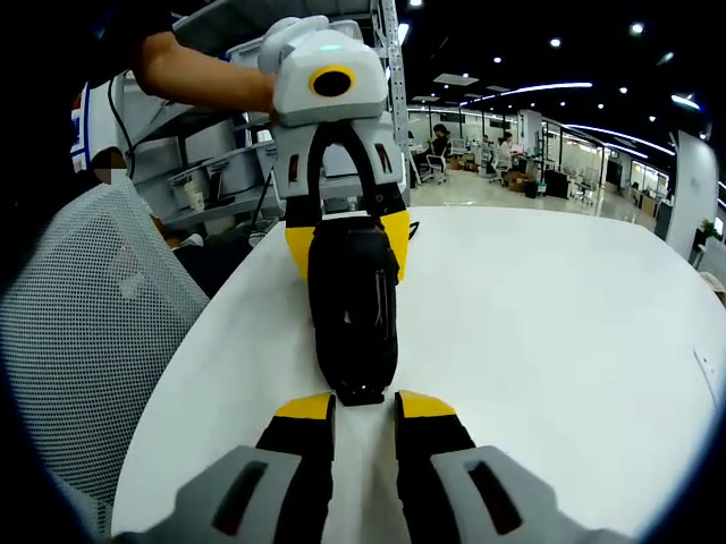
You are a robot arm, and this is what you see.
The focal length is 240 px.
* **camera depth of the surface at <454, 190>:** 3569 mm
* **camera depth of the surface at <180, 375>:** 142 mm
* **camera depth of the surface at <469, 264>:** 246 mm
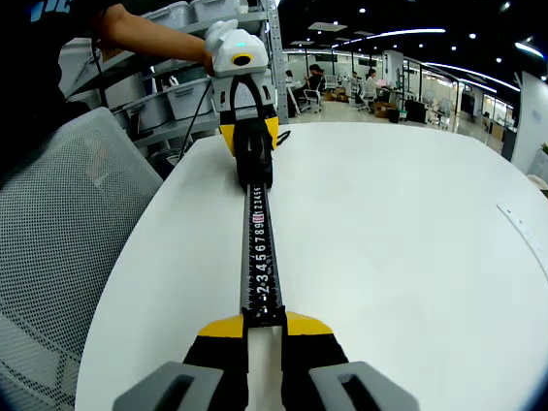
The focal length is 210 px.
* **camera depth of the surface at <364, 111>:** 4261 mm
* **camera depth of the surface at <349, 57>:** 4757 mm
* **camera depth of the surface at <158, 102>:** 1074 mm
